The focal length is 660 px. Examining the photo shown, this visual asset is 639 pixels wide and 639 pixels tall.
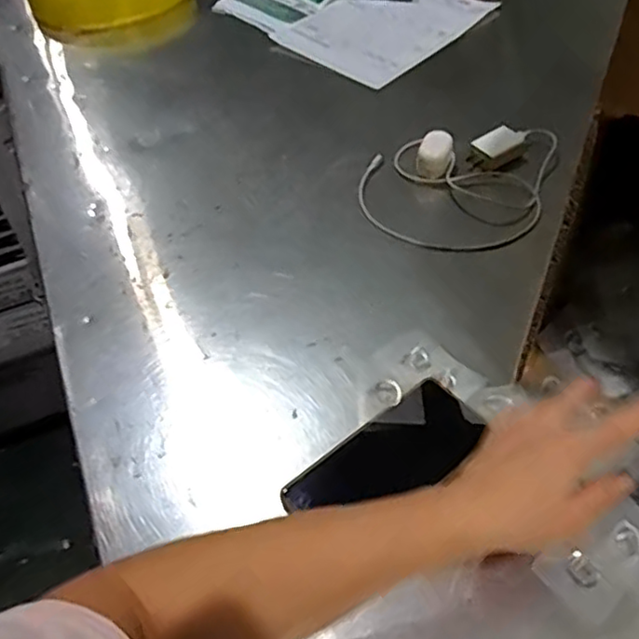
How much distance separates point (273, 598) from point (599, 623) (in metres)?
0.242

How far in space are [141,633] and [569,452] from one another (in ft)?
0.852

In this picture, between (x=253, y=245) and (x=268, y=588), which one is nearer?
(x=268, y=588)

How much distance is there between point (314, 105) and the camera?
2.764 feet

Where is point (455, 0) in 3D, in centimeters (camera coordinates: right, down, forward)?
(21.3, -50.1, 103.6)

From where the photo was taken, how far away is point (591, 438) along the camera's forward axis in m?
0.402

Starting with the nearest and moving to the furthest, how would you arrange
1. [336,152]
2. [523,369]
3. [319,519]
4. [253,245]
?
[319,519] → [523,369] → [253,245] → [336,152]

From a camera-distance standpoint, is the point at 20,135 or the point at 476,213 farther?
the point at 20,135

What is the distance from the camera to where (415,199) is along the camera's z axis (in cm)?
75.4

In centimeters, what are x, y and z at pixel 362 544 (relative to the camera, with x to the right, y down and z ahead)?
(2.3, 12.2, 35.8)

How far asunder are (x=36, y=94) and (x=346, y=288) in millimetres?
583

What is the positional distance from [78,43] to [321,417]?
0.772m

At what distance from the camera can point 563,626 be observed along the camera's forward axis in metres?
0.440

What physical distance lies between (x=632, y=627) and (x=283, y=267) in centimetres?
42.2

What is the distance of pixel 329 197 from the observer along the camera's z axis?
2.392ft

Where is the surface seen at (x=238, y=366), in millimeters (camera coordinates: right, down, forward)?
(-72, 42, 593)

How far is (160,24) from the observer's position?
106.9 cm

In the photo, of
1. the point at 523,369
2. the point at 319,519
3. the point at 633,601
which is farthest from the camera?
the point at 523,369

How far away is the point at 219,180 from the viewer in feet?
2.520

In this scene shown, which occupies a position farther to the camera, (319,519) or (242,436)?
(242,436)

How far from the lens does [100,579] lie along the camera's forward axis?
0.318m

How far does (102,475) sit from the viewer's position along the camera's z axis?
20.96 inches

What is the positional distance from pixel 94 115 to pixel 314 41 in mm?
334
